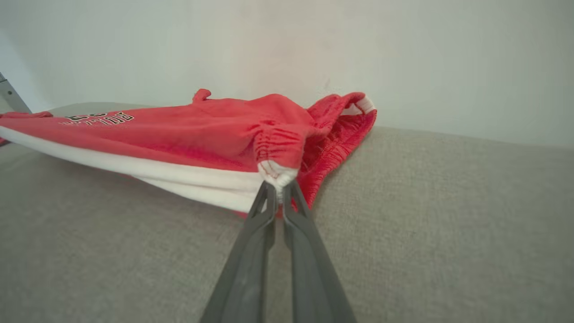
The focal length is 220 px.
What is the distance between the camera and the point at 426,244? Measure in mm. Roughly 118 mm.
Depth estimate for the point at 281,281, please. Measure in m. It's roughly 0.109 m from the lens.
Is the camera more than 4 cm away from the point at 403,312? yep
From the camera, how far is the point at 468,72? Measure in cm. Approximately 30.8 cm.
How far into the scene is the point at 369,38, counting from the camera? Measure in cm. Maybe 33.3 cm.
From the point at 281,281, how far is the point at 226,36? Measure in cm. I'd say 46.3 cm.
